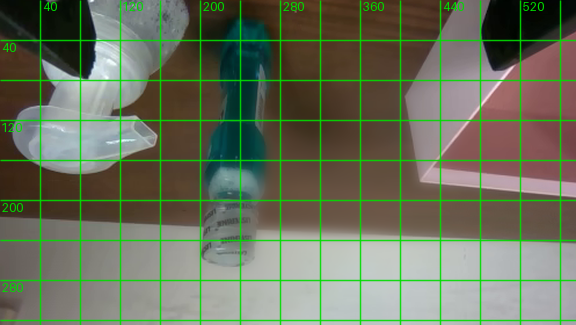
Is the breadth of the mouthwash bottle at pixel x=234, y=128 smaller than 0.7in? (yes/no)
No
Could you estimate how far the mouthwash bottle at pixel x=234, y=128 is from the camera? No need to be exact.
Approx. 9in
